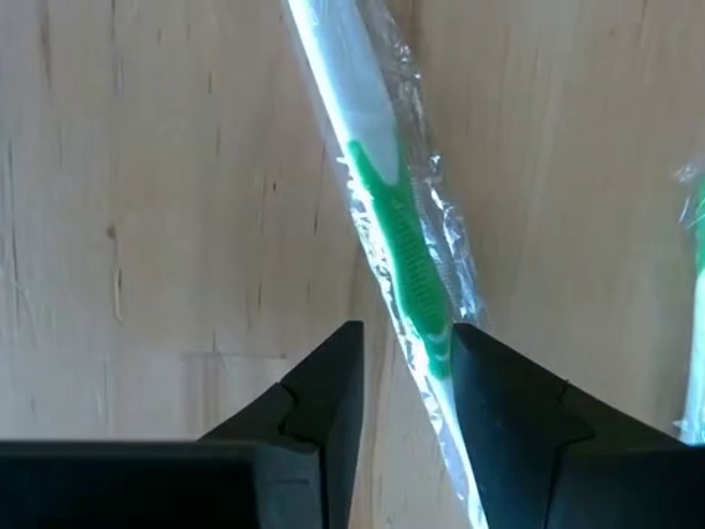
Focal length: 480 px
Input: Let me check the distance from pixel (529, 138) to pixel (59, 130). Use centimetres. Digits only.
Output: 10.5
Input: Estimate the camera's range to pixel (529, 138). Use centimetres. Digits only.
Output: 11.0
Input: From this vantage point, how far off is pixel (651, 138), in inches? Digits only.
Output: 4.4
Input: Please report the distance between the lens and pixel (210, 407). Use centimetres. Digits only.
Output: 12.0
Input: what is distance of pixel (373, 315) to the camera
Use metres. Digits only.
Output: 0.116
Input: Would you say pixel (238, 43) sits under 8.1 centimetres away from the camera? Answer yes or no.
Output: No
